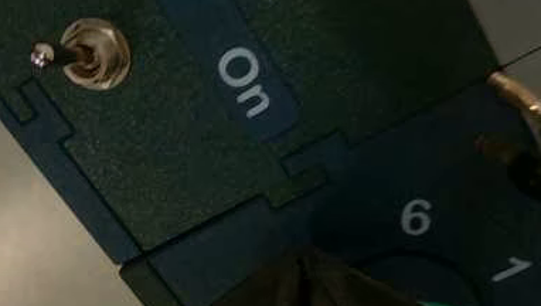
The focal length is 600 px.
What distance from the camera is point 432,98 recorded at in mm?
137

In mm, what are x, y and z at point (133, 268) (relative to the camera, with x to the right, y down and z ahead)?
(-37, 31, 163)

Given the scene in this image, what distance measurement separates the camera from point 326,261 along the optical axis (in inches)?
5.03

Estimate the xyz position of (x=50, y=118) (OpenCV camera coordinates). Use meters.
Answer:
(-0.055, -0.009, 0.149)

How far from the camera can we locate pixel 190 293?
164 millimetres

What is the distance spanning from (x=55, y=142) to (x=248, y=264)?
0.058 m

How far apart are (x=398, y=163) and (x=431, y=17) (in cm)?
3.5

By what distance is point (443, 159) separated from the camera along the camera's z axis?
142 mm

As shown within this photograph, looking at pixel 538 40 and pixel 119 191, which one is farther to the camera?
pixel 119 191

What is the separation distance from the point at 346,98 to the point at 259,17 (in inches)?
1.06

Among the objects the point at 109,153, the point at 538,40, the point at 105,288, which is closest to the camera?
the point at 538,40

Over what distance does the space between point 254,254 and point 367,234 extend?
3.0 cm

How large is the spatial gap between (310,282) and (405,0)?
0.207 feet

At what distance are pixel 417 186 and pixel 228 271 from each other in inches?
2.13

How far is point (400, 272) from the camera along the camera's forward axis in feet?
0.492

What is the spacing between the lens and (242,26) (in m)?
0.135

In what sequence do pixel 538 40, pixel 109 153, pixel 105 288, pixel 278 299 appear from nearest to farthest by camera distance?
1. pixel 278 299
2. pixel 538 40
3. pixel 109 153
4. pixel 105 288

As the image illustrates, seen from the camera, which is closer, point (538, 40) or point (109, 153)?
point (538, 40)

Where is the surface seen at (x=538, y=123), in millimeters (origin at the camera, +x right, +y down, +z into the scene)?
(58, -6, 131)

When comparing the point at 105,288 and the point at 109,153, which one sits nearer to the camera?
the point at 109,153

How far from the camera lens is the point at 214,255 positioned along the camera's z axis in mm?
159

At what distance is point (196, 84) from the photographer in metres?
0.141

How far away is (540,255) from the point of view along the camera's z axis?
0.491ft
